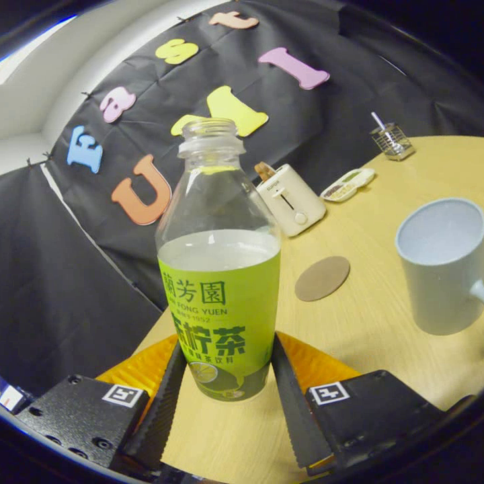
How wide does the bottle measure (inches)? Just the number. 2.2
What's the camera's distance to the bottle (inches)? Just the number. 3.5
